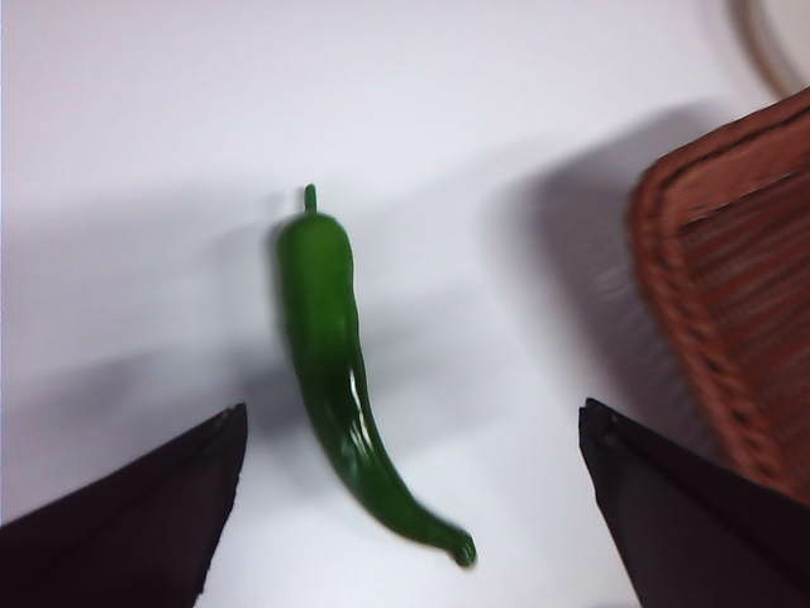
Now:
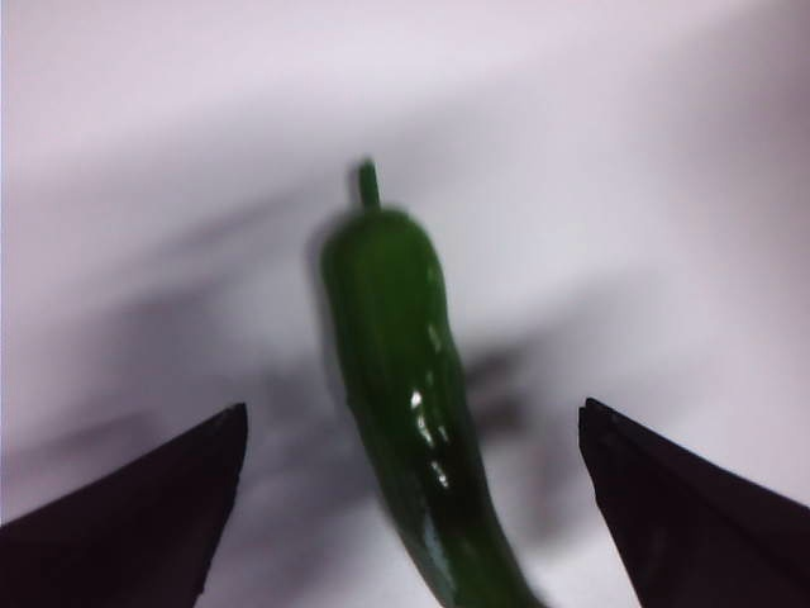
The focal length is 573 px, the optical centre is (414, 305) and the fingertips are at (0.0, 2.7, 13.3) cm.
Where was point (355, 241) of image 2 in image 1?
[303, 232]
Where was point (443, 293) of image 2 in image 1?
[351, 267]
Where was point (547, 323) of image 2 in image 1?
[416, 309]
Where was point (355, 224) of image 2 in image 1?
[300, 218]
